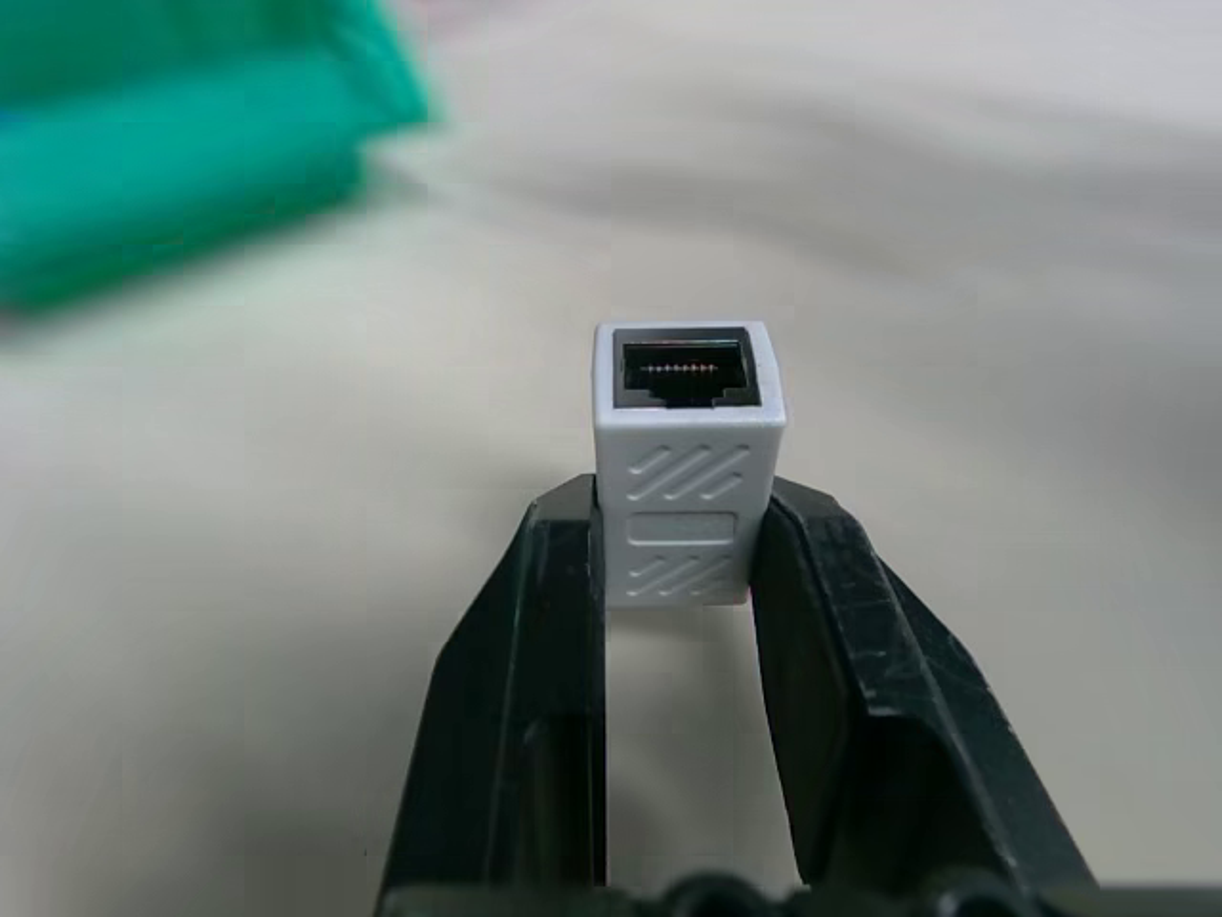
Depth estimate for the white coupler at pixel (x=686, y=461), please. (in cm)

About 8.3 centimeters from the camera.

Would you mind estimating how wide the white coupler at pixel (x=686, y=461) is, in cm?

Maybe 2.0 centimeters.

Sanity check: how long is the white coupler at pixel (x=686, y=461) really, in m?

That's around 0.036 meters.

